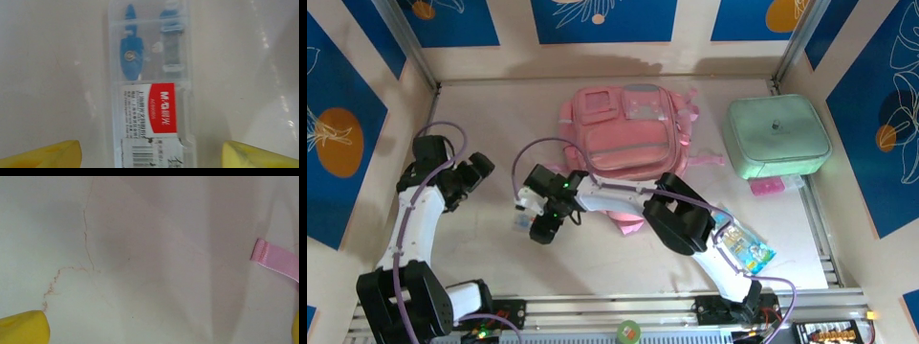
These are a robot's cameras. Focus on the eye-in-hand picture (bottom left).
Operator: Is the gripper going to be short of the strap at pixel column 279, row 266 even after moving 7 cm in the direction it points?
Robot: yep
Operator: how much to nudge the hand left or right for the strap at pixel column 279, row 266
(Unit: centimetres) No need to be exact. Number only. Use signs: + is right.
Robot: 12
